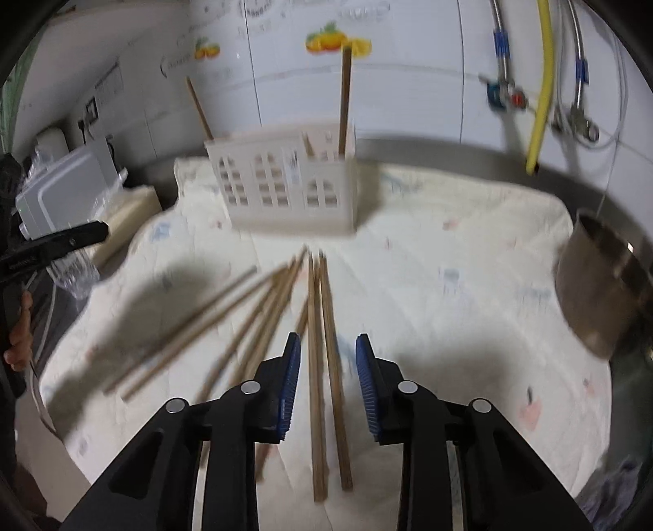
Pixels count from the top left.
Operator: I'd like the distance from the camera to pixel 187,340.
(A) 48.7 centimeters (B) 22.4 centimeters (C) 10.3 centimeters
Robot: (B) 22.4 centimeters
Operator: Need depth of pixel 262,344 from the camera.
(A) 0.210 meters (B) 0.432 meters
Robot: (A) 0.210 meters
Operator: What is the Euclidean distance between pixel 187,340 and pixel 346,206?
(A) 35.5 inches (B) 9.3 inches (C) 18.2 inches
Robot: (B) 9.3 inches
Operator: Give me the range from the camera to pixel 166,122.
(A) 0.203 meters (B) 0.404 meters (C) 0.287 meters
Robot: (B) 0.404 meters
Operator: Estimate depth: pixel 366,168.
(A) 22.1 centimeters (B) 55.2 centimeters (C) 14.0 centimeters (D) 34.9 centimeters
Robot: (D) 34.9 centimeters
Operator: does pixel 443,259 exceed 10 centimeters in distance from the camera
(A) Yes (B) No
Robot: (A) Yes
